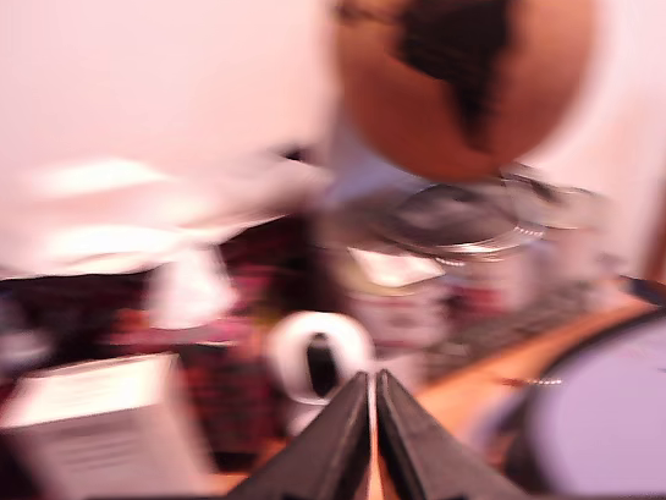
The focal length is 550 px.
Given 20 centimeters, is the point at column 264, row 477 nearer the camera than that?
yep

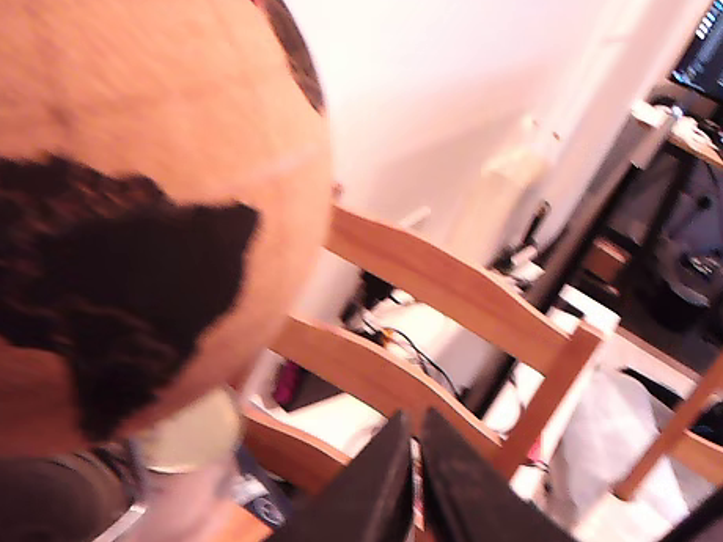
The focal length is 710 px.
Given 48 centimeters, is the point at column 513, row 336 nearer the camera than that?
nope

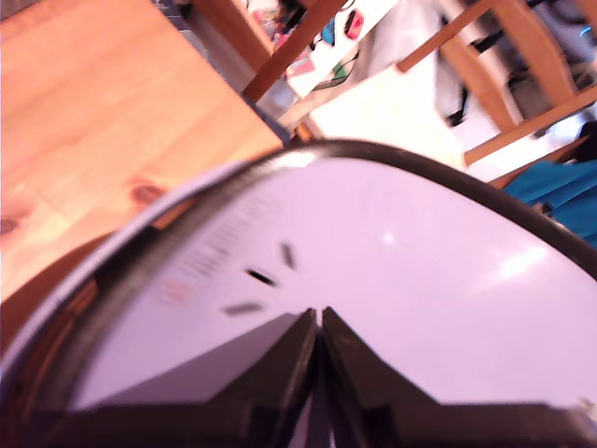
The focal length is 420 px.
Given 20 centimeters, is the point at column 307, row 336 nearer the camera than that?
yep

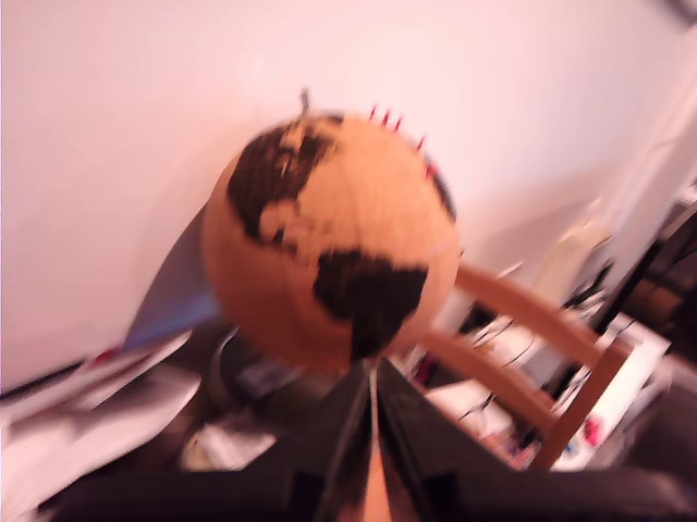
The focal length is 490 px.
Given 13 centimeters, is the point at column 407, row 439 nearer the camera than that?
yep

